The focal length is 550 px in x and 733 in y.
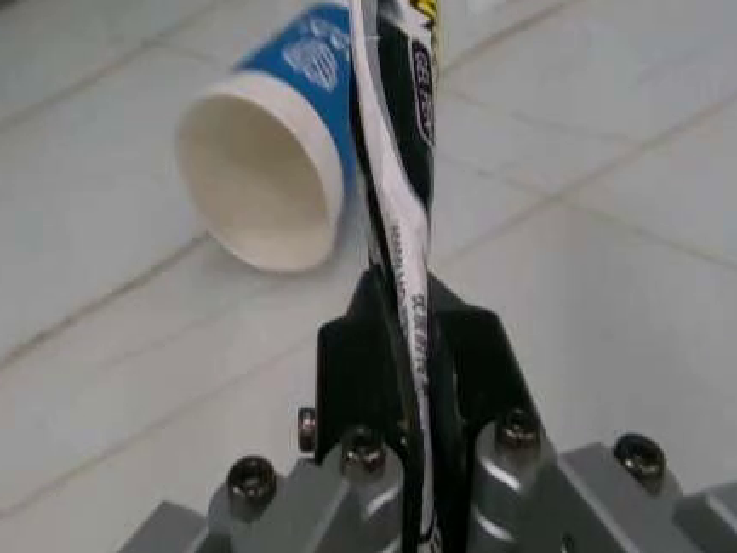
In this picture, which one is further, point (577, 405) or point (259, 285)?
point (259, 285)

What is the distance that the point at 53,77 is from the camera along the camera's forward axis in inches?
22.88

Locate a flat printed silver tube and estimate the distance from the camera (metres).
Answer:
(409, 106), 0.120 metres

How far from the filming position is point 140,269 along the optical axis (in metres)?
0.349

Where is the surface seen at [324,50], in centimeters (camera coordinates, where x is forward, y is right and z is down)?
(28.8, -2.3, -8.9)

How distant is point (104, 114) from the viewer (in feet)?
1.612

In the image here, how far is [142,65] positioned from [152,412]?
13.28 inches

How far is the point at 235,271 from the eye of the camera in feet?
1.049

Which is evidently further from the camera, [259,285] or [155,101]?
[155,101]

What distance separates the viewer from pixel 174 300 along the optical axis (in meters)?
0.322

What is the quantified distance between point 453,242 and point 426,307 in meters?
0.167

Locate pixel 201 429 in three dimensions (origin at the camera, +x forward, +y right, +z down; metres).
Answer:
(0.264, -0.082, 0.056)

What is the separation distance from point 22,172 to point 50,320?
192 millimetres

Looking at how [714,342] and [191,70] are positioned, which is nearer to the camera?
[714,342]

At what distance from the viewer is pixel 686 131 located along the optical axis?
279mm

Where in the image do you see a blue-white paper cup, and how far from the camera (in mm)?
[274, 155], 296 mm

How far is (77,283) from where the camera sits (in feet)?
1.181

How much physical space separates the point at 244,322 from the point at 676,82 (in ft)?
0.818

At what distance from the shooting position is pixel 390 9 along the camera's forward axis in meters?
0.118
